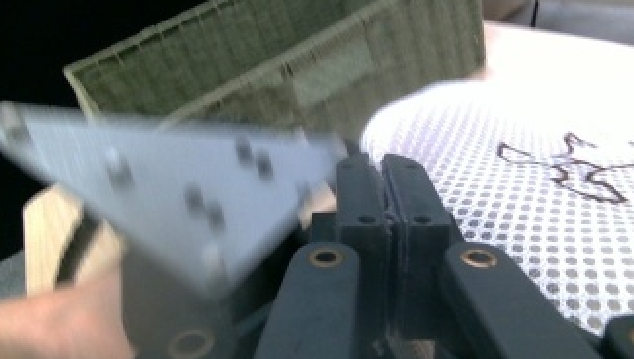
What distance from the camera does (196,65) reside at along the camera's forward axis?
53.9cm

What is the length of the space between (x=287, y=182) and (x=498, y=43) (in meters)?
0.447

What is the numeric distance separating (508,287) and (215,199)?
7.6cm

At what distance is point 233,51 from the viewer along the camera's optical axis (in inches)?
21.85

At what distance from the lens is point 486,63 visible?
0.451 m

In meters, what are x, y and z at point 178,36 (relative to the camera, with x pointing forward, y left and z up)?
(0.517, 0.168, 0.175)

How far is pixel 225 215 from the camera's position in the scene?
0.112 metres

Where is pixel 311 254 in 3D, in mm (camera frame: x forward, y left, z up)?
(73, 1, -13)

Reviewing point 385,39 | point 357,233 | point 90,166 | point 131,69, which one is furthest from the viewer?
point 131,69

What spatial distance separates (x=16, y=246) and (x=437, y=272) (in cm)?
153.7

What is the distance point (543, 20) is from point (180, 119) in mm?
1715

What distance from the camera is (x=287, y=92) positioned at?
0.341m

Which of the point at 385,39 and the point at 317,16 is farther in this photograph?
the point at 317,16

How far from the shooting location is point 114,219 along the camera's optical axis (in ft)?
0.346

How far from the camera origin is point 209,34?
533mm

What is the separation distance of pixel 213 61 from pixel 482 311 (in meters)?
0.542

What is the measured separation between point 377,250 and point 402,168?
0.034 meters

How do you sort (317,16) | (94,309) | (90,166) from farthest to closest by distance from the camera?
(317,16)
(94,309)
(90,166)

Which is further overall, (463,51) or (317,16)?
(317,16)

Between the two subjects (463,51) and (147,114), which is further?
(147,114)

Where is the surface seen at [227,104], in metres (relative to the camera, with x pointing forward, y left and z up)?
(0.318, 0.066, 0.056)

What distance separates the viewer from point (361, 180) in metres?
0.096

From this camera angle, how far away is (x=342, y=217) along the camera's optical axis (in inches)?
3.19
